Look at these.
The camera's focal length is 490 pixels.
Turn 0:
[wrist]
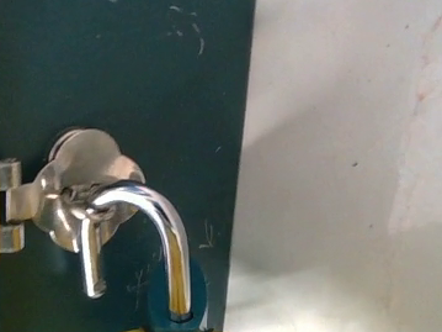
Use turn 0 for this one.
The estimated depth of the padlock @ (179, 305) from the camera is 82 millimeters.
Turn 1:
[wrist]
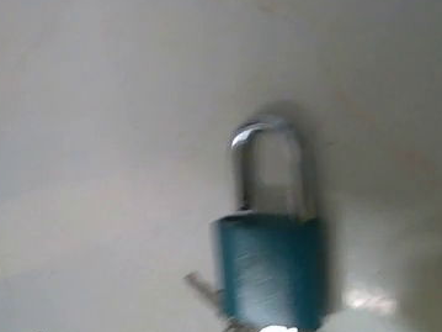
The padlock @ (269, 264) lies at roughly 110 millimeters from the camera.
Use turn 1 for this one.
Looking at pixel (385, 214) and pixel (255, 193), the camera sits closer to pixel (385, 214).
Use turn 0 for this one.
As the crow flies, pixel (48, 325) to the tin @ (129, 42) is 54 millimeters.
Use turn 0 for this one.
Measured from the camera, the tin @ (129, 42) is 85 millimeters away.
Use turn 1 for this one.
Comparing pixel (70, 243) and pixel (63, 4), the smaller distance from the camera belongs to pixel (63, 4).
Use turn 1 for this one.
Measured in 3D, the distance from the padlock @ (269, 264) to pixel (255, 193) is 19 millimeters.
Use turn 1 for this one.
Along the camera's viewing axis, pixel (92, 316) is 184 millimeters out.
